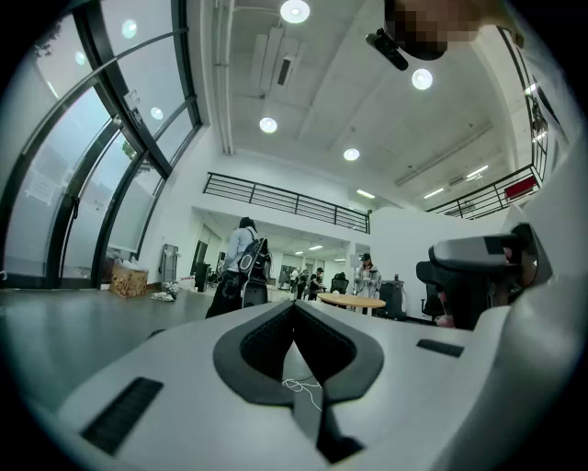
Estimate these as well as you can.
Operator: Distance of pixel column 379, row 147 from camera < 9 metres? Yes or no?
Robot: yes
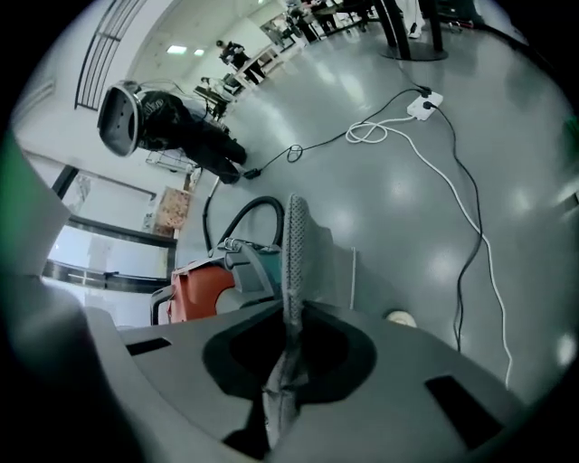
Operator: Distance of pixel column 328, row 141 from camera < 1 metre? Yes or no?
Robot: yes
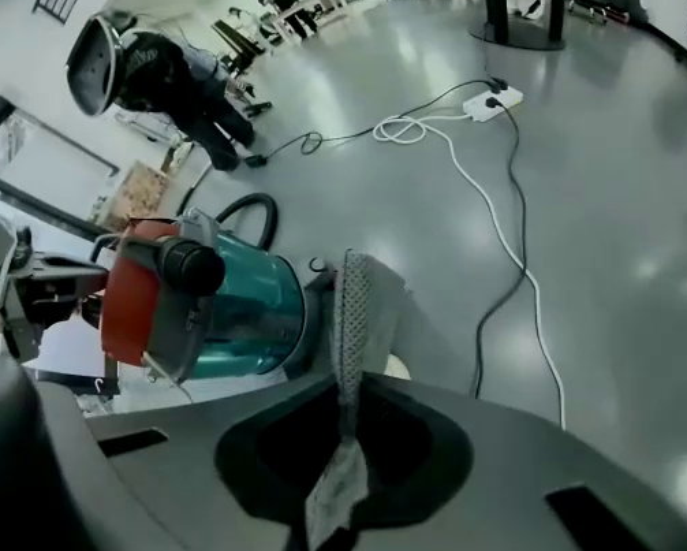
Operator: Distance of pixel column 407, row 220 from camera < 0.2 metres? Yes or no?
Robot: no
